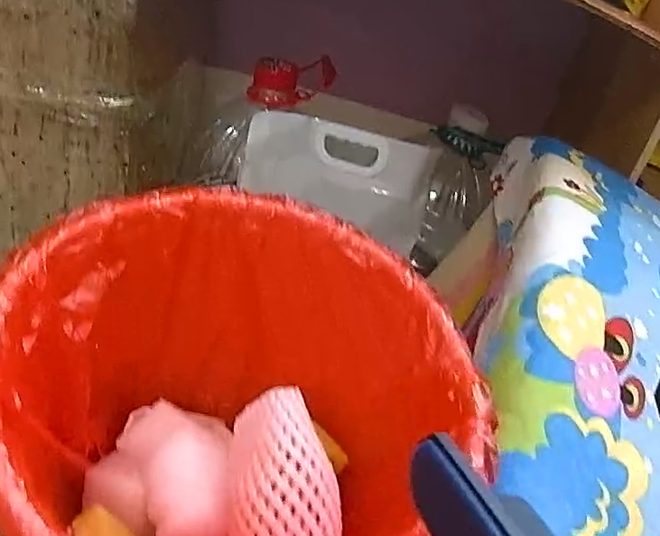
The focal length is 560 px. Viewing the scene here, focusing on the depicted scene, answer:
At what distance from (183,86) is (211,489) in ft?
1.912

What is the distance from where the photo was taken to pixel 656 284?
431 mm

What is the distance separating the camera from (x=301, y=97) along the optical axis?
775 millimetres

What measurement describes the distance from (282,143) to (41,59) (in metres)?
0.317

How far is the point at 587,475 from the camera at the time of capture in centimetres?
26.1

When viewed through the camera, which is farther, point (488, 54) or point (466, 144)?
point (488, 54)

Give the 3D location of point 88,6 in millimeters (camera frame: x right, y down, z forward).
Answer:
(-250, -295, 525)

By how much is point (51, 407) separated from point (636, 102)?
27.30 inches

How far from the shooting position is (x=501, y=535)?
82mm

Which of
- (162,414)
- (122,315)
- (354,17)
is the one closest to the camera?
(122,315)

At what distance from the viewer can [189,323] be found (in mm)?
388

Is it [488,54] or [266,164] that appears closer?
[266,164]

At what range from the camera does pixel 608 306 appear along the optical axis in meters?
0.378

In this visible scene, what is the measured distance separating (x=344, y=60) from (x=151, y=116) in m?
0.343

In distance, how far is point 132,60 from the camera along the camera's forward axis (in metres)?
0.581

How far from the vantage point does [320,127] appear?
0.709 metres

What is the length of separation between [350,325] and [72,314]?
175 mm

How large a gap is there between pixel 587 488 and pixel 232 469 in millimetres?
196

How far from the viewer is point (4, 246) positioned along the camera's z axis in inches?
30.47

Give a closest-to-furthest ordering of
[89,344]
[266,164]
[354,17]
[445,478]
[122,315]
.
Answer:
[445,478] → [89,344] → [122,315] → [266,164] → [354,17]

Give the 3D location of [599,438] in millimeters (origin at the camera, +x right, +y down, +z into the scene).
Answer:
(159, 92, 281)

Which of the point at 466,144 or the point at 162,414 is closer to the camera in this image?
the point at 162,414

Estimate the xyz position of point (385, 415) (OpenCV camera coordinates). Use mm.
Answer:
(38, 93, 349)
